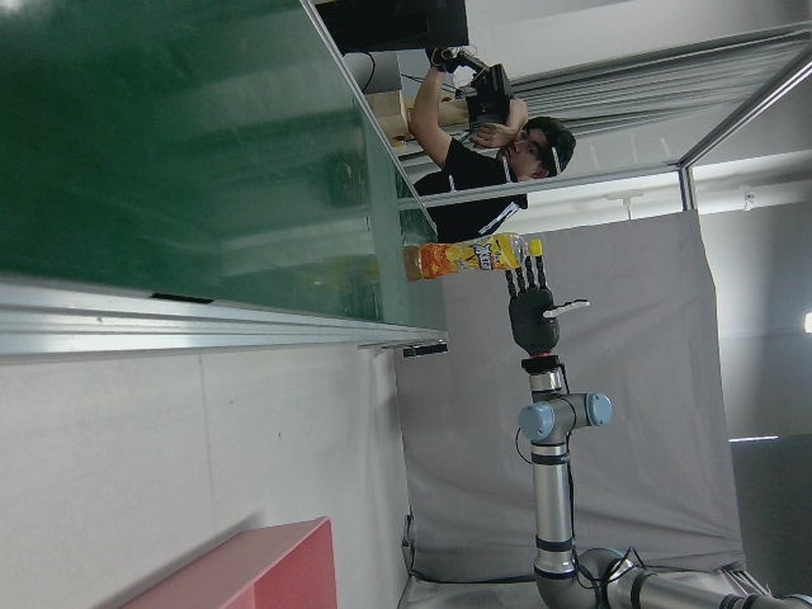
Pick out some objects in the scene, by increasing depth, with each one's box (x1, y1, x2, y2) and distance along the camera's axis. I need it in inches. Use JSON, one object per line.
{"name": "pink box", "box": [124, 518, 337, 609], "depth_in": 27.3}
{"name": "gray curtain", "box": [396, 212, 743, 582], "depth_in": 65.3}

